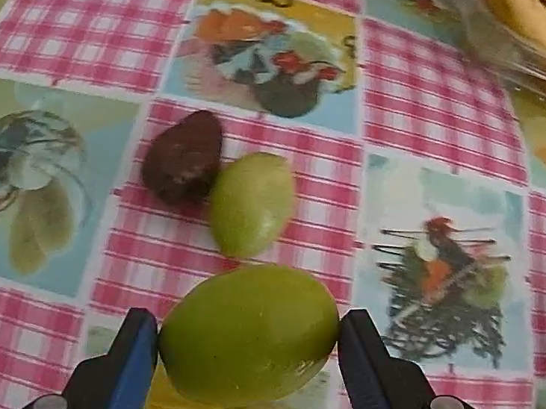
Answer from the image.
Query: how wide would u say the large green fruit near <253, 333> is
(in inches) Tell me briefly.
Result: 1.8 in or so.
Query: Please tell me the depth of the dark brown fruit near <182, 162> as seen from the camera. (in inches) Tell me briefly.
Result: Around 8.2 in.
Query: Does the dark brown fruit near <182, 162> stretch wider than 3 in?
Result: Nope.
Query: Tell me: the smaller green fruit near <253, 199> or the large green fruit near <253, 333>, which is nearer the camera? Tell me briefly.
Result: The large green fruit sits closer.
